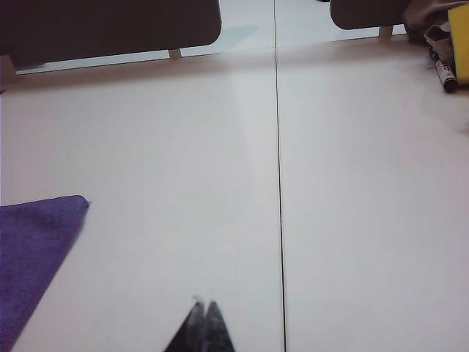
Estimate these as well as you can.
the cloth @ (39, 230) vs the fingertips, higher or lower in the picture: higher
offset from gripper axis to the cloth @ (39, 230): left: 7.0 in / down: 4.8 in
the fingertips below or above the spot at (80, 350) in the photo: above
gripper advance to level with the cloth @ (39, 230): 6.7 in
